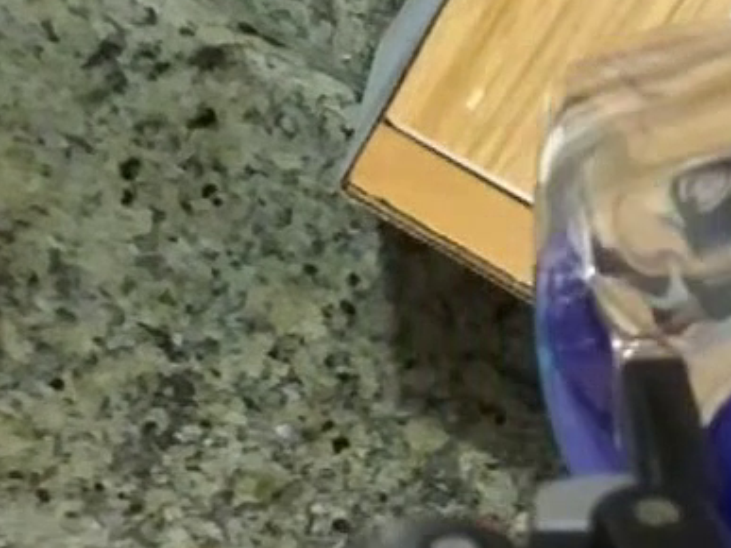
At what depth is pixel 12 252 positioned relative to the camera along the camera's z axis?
22.29 inches

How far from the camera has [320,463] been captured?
59.1cm

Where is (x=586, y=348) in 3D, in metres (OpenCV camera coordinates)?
(0.031, 0.010, 0.190)

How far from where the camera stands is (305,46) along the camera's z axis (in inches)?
24.60

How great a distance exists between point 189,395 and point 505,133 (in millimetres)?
181

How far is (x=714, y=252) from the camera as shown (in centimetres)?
18.1

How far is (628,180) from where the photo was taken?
0.20 meters

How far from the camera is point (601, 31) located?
47.9 centimetres

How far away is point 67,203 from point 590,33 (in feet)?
0.70

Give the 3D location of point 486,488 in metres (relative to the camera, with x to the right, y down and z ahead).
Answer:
(0.052, 0.093, 0.593)

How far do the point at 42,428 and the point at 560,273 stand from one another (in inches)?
16.69

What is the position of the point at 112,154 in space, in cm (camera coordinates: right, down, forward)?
(-9.5, -4.5, 55.3)

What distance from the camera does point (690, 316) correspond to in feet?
0.58

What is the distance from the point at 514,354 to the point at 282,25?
0.19 m

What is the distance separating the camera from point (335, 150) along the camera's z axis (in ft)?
1.80

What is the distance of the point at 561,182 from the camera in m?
0.21
